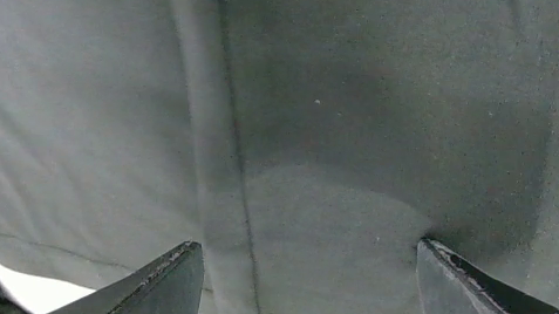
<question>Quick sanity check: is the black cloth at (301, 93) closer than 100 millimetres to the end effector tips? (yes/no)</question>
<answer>yes</answer>
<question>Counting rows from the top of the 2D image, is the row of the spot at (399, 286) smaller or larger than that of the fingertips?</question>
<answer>larger</answer>
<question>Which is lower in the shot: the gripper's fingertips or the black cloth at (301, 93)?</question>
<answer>the gripper's fingertips</answer>
